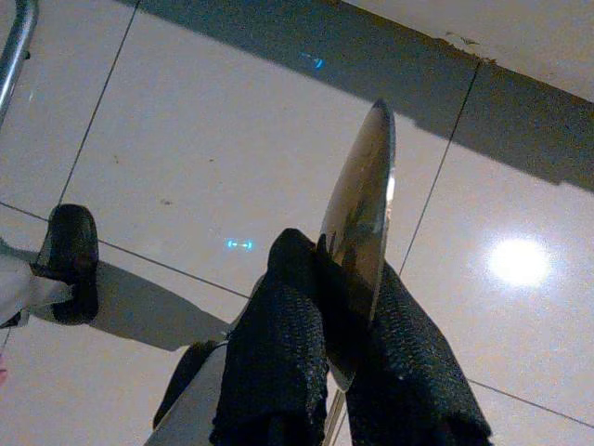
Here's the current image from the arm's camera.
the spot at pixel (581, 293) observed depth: 61.3 centimetres
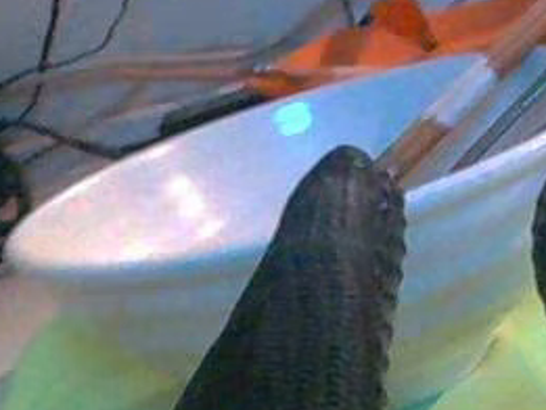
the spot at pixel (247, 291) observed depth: 8.0 centimetres
